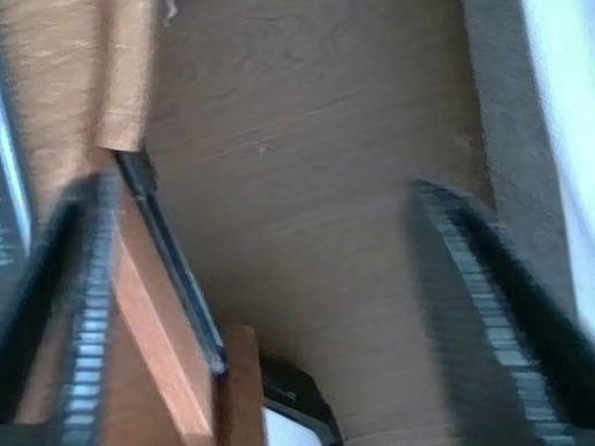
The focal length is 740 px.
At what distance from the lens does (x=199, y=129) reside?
848 millimetres

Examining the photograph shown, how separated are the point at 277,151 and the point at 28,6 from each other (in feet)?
2.085

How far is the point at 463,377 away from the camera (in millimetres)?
104

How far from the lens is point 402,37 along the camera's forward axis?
2.721 feet

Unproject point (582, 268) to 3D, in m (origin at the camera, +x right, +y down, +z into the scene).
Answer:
(0.206, 0.033, 0.583)

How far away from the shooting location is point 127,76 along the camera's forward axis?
0.240 m

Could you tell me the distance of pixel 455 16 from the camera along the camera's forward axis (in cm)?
82.9

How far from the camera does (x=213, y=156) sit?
86.0 centimetres

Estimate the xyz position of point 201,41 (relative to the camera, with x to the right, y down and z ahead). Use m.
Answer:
(-0.107, -0.201, 0.813)

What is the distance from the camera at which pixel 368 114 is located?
856 mm

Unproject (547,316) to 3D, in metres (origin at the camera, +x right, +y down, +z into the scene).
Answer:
(0.030, 0.012, 0.098)

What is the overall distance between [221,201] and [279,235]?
0.080 m

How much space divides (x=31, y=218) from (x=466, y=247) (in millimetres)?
175

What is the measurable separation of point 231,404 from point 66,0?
0.684ft

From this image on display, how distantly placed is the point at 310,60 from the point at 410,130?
5.52 inches

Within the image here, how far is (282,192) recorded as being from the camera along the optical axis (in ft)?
2.895

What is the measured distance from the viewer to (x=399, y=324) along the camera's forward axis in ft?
3.137

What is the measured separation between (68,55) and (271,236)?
66.6cm
